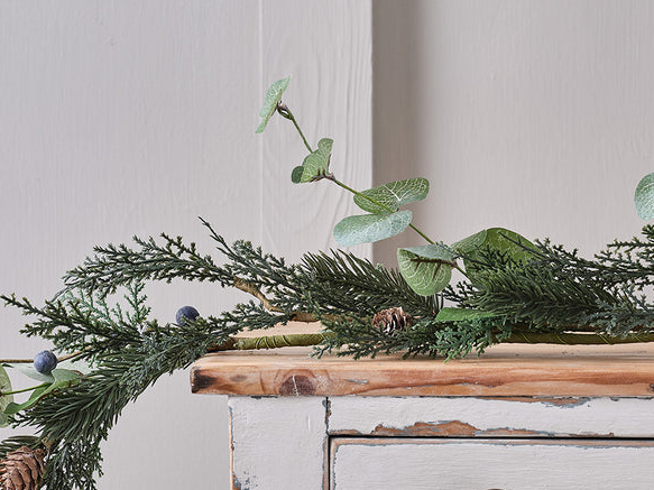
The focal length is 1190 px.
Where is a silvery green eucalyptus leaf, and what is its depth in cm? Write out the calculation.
Pixel: (496, 243)
Endpoints: (453, 242), (533, 245)
Size in pixels = √((533 - 453)² + (245 - 242)²) = 80 px
Real size ≈ 4.5 cm
Distance from the camera = focal length · real size / size in pixels = 1190 · 4.5 / 80 = 66.9 cm
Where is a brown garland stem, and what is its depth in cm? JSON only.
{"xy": [513, 336], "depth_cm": 66.0}
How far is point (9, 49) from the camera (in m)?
0.92
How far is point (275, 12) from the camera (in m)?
0.89
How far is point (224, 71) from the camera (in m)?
0.91
